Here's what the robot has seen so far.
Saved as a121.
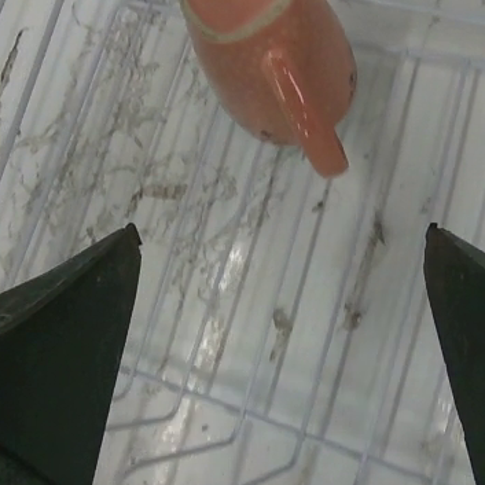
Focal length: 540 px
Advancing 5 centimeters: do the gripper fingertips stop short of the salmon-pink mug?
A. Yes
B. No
A

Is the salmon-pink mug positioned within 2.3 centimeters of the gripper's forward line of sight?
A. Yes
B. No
A

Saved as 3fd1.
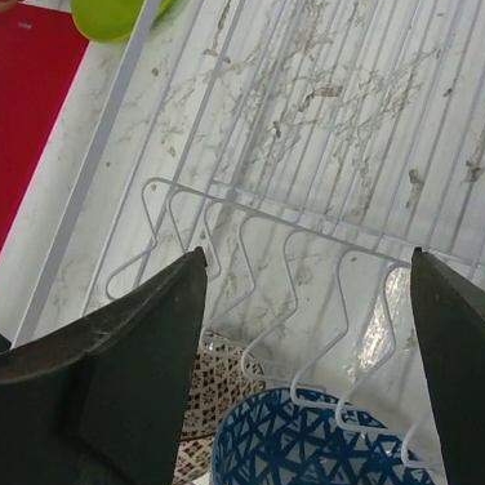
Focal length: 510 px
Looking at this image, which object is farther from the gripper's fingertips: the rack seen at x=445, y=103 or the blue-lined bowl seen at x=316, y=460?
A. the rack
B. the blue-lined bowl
A

